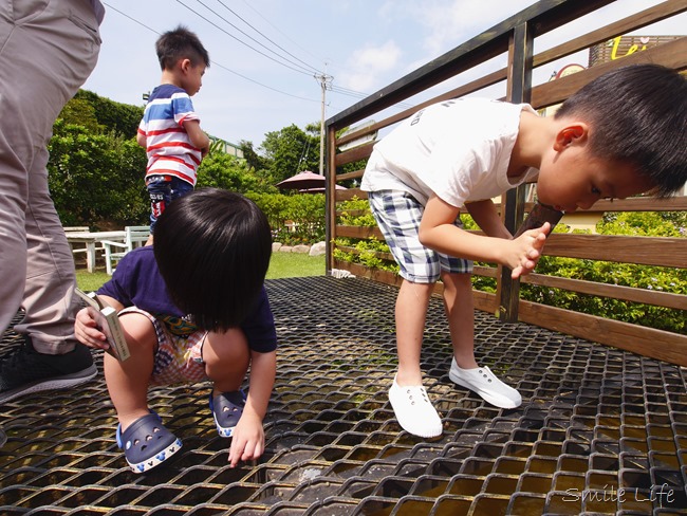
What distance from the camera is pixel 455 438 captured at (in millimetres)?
1178

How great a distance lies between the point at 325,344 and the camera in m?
2.05

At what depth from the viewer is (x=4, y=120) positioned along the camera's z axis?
45.4 inches

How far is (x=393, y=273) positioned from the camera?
3541 mm

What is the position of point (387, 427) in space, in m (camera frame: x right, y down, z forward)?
(0.14, 0.53, 1.27)

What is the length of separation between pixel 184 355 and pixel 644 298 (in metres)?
1.91

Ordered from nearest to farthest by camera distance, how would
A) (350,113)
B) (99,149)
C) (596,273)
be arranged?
(596,273), (350,113), (99,149)

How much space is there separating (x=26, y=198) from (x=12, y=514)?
2.81 ft

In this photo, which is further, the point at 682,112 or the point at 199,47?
the point at 199,47

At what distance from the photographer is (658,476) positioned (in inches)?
38.6

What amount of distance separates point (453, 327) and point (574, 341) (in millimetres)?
907

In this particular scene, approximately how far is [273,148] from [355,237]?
35.2m

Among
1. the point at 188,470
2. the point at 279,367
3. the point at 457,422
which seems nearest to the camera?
the point at 188,470

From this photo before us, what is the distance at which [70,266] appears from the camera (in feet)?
4.90

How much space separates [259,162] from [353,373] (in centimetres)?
3570

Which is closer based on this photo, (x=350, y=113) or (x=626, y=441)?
(x=626, y=441)

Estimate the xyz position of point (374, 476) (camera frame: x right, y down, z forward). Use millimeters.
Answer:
(77, 536, 1003)

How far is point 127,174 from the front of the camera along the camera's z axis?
343 inches

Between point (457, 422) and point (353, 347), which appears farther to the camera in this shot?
point (353, 347)

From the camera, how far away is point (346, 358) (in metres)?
1.84

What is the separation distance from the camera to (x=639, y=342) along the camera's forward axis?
1.83m

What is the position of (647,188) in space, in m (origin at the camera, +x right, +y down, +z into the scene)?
(0.78, -0.18, 1.05)

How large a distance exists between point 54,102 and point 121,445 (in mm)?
1078
